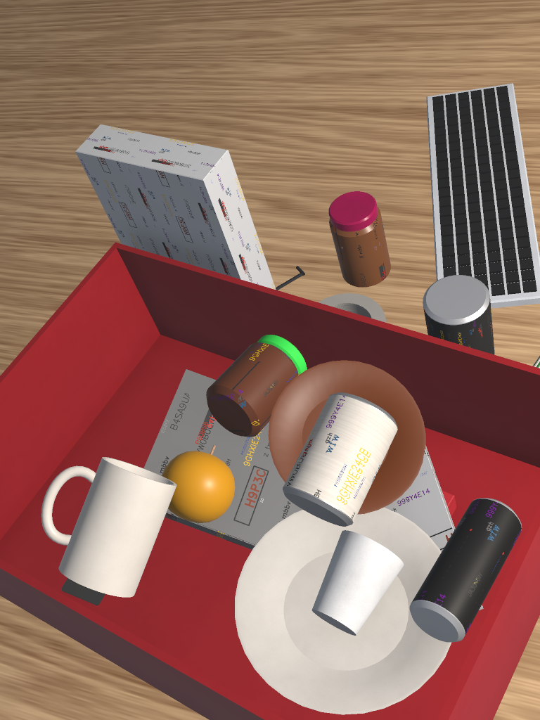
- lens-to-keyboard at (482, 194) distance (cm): 126
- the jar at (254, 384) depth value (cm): 96
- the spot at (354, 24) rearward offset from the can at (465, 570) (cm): 80
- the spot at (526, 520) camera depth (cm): 96
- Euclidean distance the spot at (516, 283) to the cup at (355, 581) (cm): 48
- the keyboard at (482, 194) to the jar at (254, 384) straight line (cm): 50
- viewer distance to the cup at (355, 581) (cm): 84
